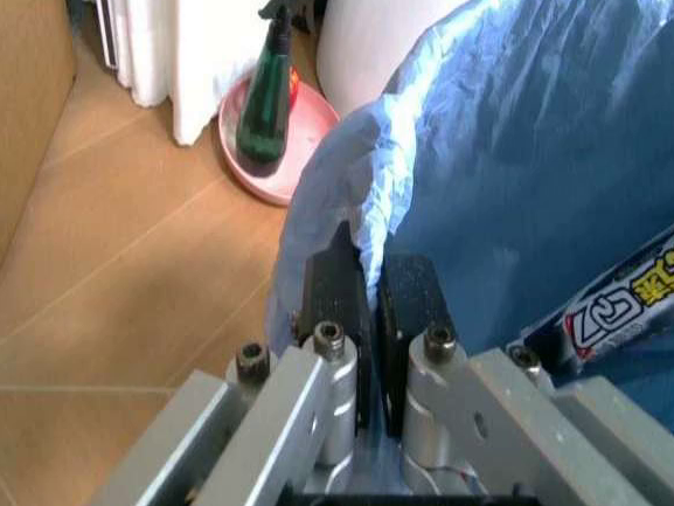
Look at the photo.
> Give the depth of the spot at (41, 112) relative to the camera. Report lengths in inches.
18.0 inches.
> What depth does the camera see the spray bottle near (266, 95) at (inches)?
20.0 inches.
> Which is farther away in this picture, the spot at (229, 410) or the spot at (91, 27)?
The spot at (91, 27).
> Of the spot at (438, 348) and the spot at (383, 30), is the latter farther from the camera?
Yes.
> Between the spray bottle near (266, 95) and the spot at (229, 410), what's the distance (inches)?
18.4 inches.
> Camera distance of the spot at (42, 299) (inches)?
16.5 inches.
> Along the viewing direction, how far away is the spot at (216, 362) (inches)?
18.0 inches.
